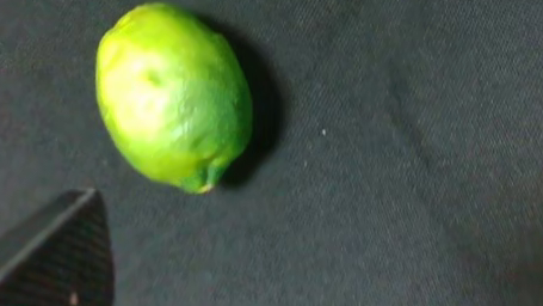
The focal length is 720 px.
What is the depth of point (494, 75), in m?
0.349
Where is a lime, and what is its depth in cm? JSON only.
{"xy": [171, 97], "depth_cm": 29.7}
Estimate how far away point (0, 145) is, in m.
0.357
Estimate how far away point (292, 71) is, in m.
0.355
